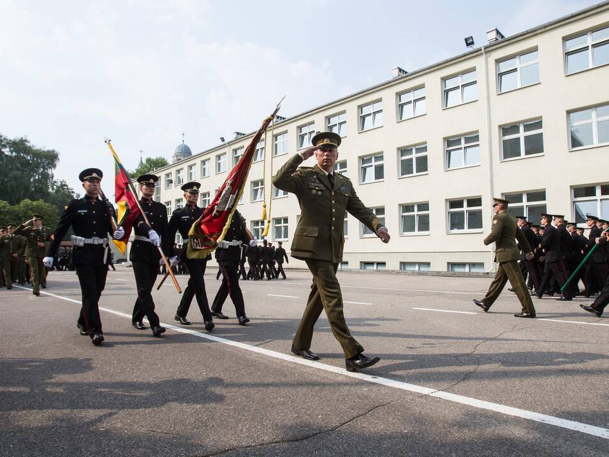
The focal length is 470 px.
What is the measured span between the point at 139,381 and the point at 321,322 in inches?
135

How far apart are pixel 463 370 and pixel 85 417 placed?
3.04 metres

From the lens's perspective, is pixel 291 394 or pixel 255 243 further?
pixel 255 243

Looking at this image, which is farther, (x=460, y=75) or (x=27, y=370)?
(x=460, y=75)

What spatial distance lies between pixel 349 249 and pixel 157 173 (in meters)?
34.6

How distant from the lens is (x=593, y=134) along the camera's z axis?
59.2 feet

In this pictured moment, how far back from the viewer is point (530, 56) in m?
20.5

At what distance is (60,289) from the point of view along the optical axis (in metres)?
14.6

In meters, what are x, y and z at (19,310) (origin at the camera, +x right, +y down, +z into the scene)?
(-5.47, 1.57, 9.05)

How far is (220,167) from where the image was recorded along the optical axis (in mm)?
42386

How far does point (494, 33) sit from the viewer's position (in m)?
22.2

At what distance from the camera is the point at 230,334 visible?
6.18 m

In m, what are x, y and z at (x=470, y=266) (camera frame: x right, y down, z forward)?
(7.73, 1.79, 21.52)

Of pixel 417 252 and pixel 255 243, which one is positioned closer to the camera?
pixel 255 243

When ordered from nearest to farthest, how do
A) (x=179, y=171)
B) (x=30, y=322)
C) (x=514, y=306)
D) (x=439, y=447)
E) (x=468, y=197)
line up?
(x=439, y=447) → (x=30, y=322) → (x=514, y=306) → (x=468, y=197) → (x=179, y=171)

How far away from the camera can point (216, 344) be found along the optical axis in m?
5.45

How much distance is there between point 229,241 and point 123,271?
1091 inches

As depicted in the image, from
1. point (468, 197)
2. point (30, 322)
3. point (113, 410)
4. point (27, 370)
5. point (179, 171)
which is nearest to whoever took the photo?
point (113, 410)

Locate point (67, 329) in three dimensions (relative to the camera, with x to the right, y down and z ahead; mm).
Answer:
(-3365, 1438, 6685)

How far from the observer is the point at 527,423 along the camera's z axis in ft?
9.43

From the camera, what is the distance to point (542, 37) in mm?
19806

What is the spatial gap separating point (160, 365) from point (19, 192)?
64.5 m

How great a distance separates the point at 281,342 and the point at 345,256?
2209 cm
